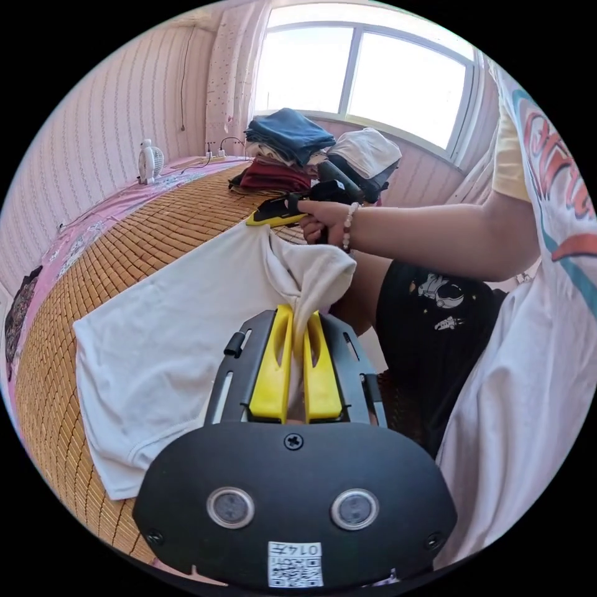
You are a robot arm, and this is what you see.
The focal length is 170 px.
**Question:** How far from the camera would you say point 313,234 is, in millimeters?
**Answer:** 268 mm

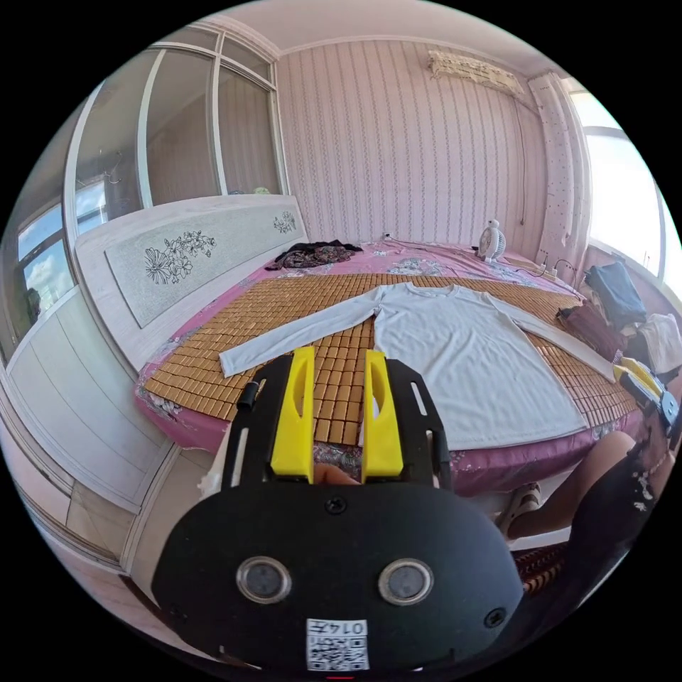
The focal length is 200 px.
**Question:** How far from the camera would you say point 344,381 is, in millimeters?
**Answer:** 443 mm

